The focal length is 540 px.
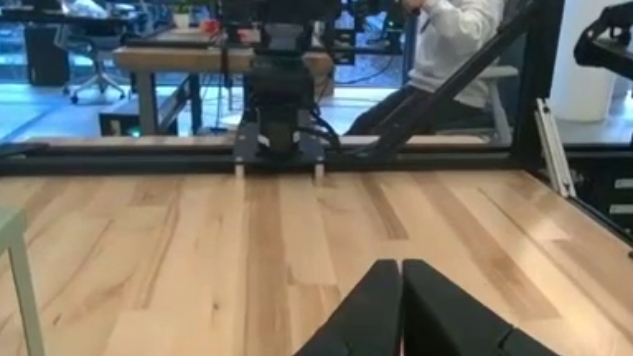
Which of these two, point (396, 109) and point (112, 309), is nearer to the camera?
point (112, 309)

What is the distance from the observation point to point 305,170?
76.1 cm

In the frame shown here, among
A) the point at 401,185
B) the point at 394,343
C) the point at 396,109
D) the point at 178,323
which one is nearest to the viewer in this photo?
the point at 394,343

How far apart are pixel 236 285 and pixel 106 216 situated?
218 millimetres

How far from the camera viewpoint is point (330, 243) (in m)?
0.549

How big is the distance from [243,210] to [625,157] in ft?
1.915

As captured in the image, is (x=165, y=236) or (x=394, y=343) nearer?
(x=394, y=343)

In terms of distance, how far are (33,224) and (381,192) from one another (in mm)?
398

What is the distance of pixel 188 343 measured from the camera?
394 mm

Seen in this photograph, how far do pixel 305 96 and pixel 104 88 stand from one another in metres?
3.736

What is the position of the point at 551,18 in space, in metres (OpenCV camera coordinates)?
(0.317, -0.214, 0.699)

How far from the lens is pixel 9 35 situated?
4048mm

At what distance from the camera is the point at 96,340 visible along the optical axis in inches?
15.74

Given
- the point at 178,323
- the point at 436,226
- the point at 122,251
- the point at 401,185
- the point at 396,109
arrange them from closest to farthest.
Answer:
the point at 178,323
the point at 122,251
the point at 436,226
the point at 401,185
the point at 396,109

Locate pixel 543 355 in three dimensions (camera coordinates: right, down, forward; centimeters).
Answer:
(2.8, 2.2, 6.4)

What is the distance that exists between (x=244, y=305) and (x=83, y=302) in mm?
132

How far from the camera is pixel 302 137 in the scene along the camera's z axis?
2.541 feet

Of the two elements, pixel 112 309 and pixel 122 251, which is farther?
pixel 122 251

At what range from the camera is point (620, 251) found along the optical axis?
53.4 cm

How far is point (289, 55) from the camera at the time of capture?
2.254 feet

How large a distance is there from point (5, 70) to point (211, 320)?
437.1 centimetres

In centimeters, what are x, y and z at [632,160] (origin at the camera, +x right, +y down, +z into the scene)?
(48.8, -2.7, 78.6)

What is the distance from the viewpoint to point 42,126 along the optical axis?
3.582 m
